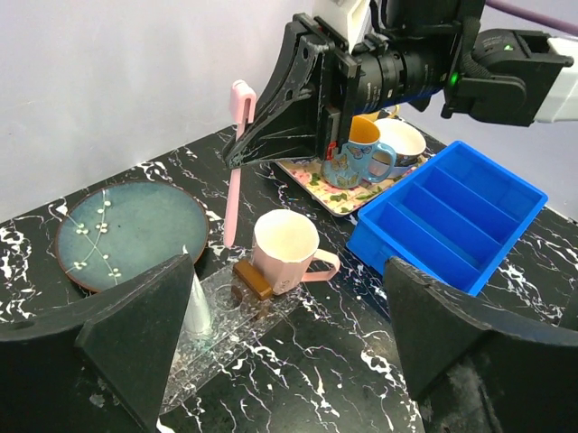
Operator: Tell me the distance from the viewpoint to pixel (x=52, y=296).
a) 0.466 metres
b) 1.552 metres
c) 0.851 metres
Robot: a
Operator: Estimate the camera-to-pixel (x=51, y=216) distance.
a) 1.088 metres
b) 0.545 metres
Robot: b
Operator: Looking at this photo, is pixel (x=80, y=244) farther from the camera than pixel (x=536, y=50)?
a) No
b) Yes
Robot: b
